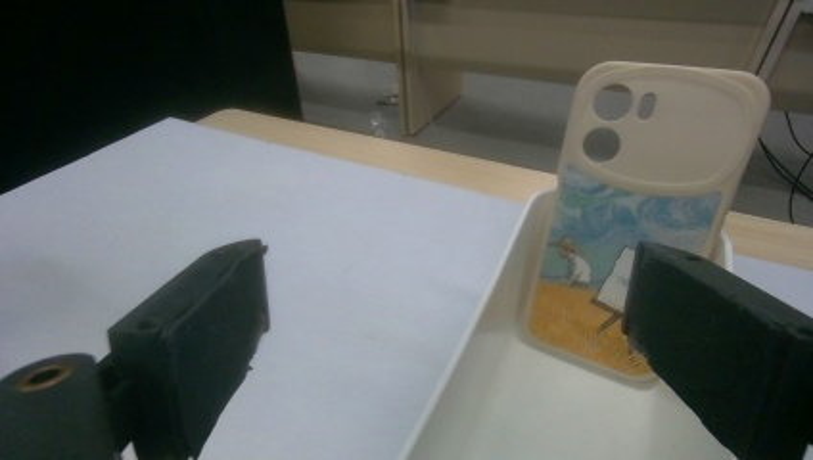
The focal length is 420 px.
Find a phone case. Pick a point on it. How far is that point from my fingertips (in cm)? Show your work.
Where the fingertips would meet: at (439, 254), depth ~ 11.2 cm
Phone case: at (652, 192), depth ~ 20.8 cm
Ahead = object depth - fingertip depth = 20.8 - 11.2 = 9.6 cm
Right of the fingertips ~ 11.5 cm
Down from the fingertips ~ -2.5 cm
Total distance = sqrt(ahead**2 + right**2 + down**2) = sqrt(9.6**2 + 11.5**2 + (-2.5)**2) = 15.2 cm
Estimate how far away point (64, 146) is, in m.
1.029
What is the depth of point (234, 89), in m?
1.498
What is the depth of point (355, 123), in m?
2.081
